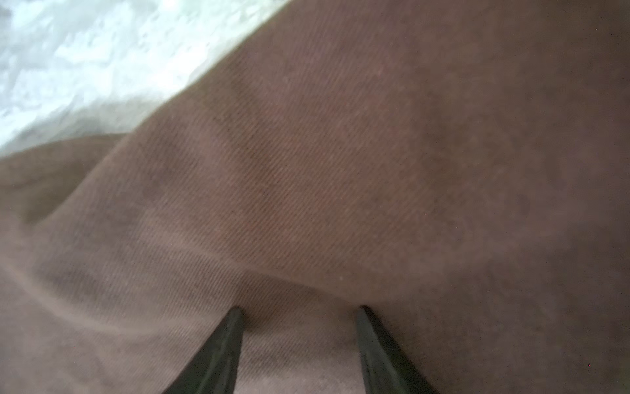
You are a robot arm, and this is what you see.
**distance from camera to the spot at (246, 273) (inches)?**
Depth: 3.6 inches.

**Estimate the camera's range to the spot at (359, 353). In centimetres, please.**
The spot at (359, 353) sits about 9.4 centimetres away.

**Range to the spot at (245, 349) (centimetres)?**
Depth: 9.5 centimetres.

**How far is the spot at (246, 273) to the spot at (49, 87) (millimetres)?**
That's roughly 135 millimetres.

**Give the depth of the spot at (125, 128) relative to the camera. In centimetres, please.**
10.8 centimetres.

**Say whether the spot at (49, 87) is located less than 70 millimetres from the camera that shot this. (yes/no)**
no

